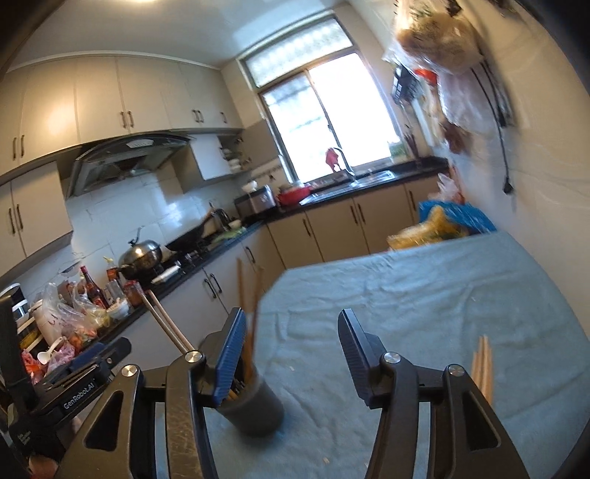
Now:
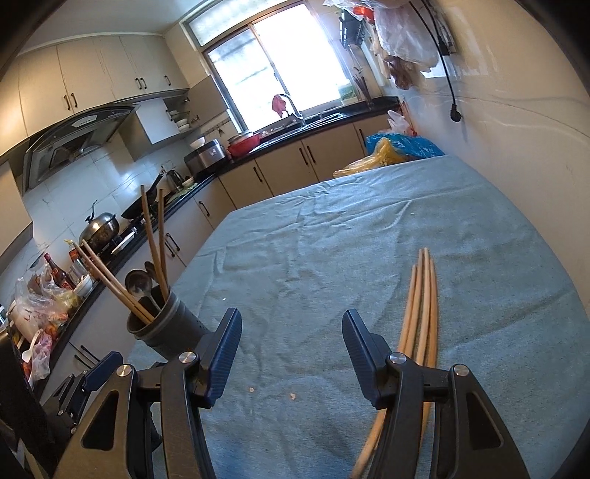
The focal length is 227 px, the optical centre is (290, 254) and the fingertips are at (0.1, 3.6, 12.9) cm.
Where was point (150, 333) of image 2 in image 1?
[230, 406]
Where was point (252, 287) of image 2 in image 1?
[322, 361]
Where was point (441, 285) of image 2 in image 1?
[496, 371]
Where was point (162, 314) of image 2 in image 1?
[248, 390]
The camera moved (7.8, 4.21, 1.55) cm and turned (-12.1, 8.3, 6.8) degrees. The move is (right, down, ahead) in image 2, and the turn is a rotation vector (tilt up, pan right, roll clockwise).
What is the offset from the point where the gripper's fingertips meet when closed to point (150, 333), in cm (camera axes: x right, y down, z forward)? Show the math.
Match in image 1: (230, 406)
Lens distortion: too large to triangulate
Depth by eye ≈ 20.7 cm
Right of the camera ≈ -15.8 cm
Down from the camera ≈ 8.9 cm
Offset = (right, down, depth) - fingertips = (-15.8, 8.9, 20.7) - (0.1, 3.6, 12.9) = (-15.9, 5.3, 7.8) cm
Is that point where the fingertips would close? no
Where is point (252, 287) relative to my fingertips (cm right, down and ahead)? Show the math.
Match in image 1: (322, 361)
Lens distortion: too large to triangulate
Depth by eye ≈ 35.5 cm
Right of the camera ≈ -6.2 cm
Down from the camera ≈ 5.3 cm
Offset = (right, down, depth) - fingertips = (-6.2, 5.3, 35.5) - (0.1, 3.6, 12.9) = (-6.3, 1.7, 22.6) cm
Is that point where the fingertips would close? no
